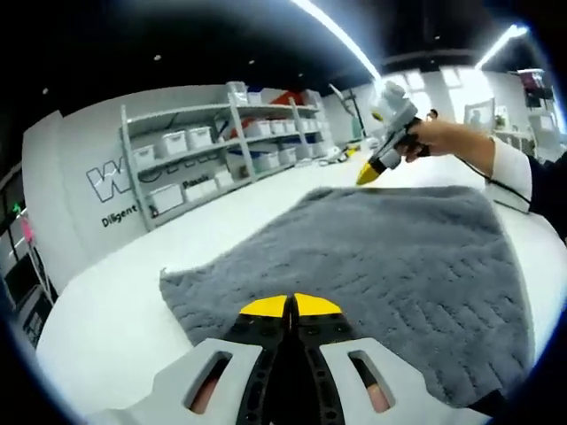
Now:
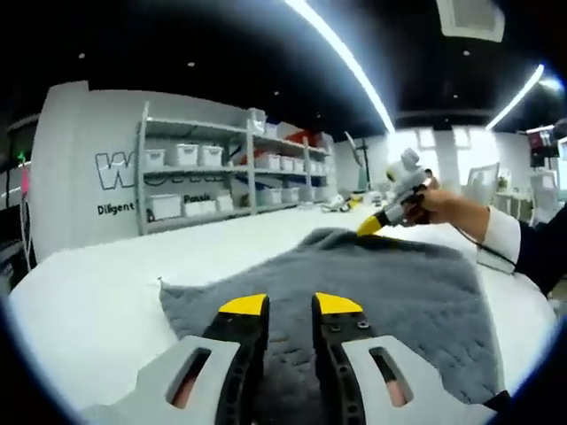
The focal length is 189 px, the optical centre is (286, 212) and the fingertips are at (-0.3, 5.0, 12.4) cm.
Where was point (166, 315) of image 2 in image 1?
[168, 304]
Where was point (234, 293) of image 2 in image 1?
[233, 268]
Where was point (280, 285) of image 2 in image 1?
[279, 250]
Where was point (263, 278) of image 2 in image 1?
[262, 246]
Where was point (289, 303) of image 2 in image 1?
[288, 267]
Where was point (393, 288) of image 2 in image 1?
[402, 234]
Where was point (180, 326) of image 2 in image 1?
[182, 312]
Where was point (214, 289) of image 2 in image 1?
[214, 266]
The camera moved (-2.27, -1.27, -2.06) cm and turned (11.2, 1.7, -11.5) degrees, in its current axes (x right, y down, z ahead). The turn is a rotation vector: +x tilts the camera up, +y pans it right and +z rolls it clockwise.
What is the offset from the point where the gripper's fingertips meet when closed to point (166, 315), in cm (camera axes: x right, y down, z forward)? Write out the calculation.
Match in image 1: (168, 304)
Lens distortion: too large to triangulate
Depth by eye ≈ 15.8 cm
Right of the camera ≈ -13.7 cm
Down from the camera ≈ 11.8 cm
Offset = (right, down, depth) − fingertips = (-13.7, 11.8, 15.8) − (-0.3, 5.0, 12.4) = (-13.4, 6.8, 3.4) cm
Is that point where the fingertips would close? no
